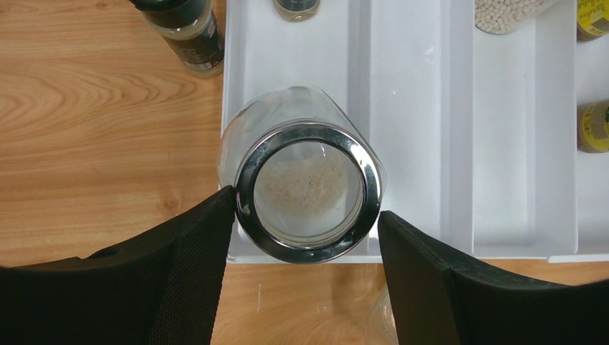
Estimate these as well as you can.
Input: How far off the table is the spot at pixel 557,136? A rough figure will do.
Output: 1 in
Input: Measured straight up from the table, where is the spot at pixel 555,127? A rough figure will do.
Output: 1 in
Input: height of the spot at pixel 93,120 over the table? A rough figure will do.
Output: 0 in
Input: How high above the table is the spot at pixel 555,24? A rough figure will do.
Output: 1 in
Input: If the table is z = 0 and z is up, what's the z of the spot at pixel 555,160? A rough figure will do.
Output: 1 in
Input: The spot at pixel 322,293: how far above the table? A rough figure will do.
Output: 0 in
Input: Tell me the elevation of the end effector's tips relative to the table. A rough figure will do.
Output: 4 in
